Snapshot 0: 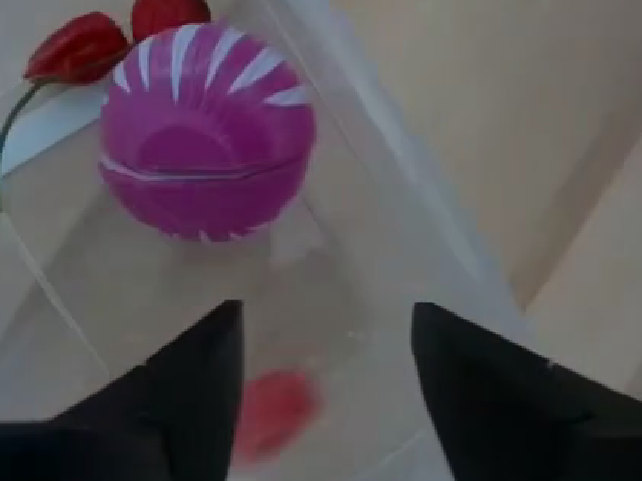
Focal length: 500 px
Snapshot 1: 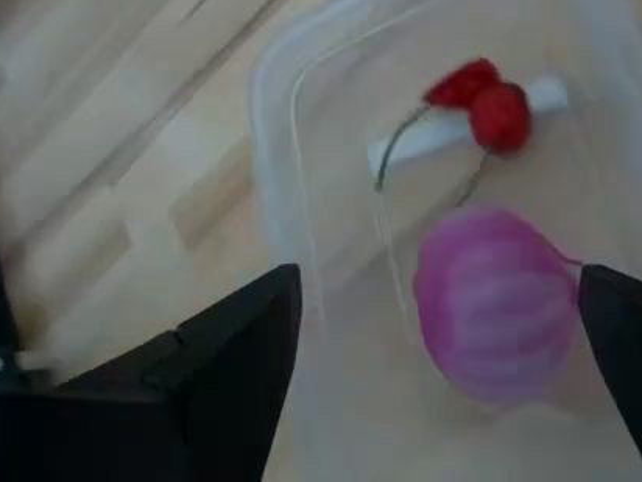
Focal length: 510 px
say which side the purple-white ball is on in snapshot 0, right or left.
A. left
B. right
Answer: A
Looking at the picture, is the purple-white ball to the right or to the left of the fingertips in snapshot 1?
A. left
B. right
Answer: B
